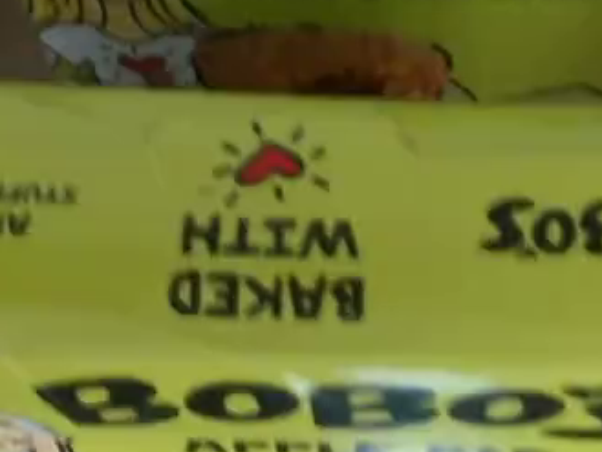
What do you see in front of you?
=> I see a close-up of yellow-green packaging with black lettering, a small red heart with lines radiating from it, and part of a cartoon-style picture at the top.
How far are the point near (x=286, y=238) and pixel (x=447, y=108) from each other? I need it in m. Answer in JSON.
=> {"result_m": 0.034}
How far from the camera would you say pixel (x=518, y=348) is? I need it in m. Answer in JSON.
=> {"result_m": 0.163}
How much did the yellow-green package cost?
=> I can't tell the price of the package from this photo.
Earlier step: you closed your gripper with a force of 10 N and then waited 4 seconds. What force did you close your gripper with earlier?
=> 10 N
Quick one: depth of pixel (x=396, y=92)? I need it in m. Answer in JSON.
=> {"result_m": 0.286}
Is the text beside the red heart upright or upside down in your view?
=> It is upside down in my view.
